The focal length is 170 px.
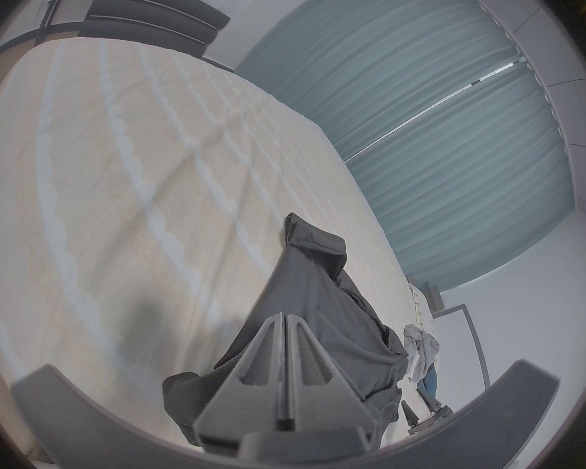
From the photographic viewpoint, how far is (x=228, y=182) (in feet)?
0.617

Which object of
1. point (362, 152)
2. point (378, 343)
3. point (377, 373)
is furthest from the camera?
point (362, 152)

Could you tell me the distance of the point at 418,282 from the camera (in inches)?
61.49

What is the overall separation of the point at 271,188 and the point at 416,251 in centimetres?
173.2

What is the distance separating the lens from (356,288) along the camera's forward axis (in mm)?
311

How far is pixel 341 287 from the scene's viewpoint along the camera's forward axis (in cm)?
28.8

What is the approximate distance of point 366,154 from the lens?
4.324 feet

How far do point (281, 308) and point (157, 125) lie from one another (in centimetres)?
23.9

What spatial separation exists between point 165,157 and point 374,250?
687 millimetres

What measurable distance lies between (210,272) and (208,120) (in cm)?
21.6

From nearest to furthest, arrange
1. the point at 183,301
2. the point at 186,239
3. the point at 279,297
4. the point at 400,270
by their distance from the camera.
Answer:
1. the point at 183,301
2. the point at 186,239
3. the point at 279,297
4. the point at 400,270

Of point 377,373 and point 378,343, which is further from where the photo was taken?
point 378,343

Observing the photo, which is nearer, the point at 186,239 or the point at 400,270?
the point at 186,239

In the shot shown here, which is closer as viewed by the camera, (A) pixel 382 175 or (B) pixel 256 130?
(B) pixel 256 130

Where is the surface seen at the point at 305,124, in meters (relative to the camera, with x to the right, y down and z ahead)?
(0.066, -0.550, 0.760)

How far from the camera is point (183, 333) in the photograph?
9.6cm

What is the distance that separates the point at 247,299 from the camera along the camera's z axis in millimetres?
149

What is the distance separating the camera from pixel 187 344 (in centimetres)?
9.4

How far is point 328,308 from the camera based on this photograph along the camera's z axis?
23.5 centimetres

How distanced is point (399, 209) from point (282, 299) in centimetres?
157.1

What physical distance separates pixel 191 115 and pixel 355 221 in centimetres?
56.0

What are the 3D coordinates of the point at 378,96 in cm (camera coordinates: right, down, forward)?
(72.4, -112.5, 107.6)

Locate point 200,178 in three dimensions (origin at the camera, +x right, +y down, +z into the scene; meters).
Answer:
(-0.096, -0.058, 0.158)
